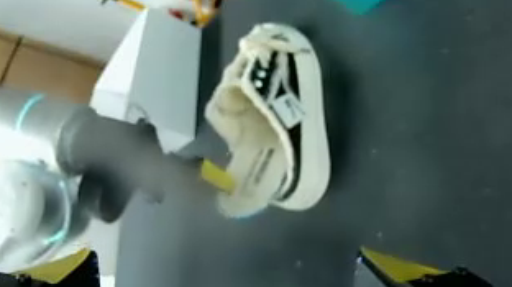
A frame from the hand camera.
Prompt: What's the actual width across the shoe at <266, 105>?
Response: 12.6 centimetres

Prompt: distance camera the shoe at <266, 105>
Response: 35.4 centimetres

